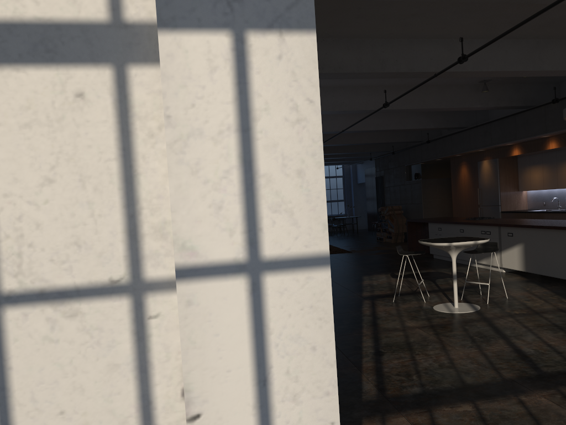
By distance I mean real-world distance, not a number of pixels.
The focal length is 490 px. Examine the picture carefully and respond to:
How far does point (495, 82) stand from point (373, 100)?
283cm

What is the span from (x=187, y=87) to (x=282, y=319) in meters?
0.64

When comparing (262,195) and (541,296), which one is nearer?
(262,195)

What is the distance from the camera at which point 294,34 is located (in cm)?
128

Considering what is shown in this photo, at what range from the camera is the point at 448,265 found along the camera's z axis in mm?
10833

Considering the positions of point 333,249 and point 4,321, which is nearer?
point 4,321

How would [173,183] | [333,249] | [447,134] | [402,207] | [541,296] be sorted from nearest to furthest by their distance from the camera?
[173,183] → [541,296] → [447,134] → [333,249] → [402,207]

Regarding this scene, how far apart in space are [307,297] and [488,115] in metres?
14.2

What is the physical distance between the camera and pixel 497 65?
7743 mm

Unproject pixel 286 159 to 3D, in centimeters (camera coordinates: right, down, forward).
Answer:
(-5, -17, 128)

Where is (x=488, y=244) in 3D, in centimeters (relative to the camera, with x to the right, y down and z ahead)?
(275, 32, 727)

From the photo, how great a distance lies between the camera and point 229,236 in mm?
1258

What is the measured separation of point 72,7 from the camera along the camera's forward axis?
1296 mm

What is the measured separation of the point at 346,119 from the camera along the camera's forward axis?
13273 millimetres

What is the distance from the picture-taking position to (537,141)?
11323 millimetres

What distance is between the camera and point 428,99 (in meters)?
10.6

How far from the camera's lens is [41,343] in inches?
51.2

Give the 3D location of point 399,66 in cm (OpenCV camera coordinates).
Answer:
(145, -237, 742)

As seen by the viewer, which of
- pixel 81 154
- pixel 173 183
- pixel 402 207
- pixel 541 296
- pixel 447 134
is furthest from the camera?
pixel 402 207

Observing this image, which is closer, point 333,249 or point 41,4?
point 41,4

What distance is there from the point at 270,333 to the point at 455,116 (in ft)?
45.2

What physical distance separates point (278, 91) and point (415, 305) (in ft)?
20.4

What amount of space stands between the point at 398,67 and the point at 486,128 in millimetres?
5970
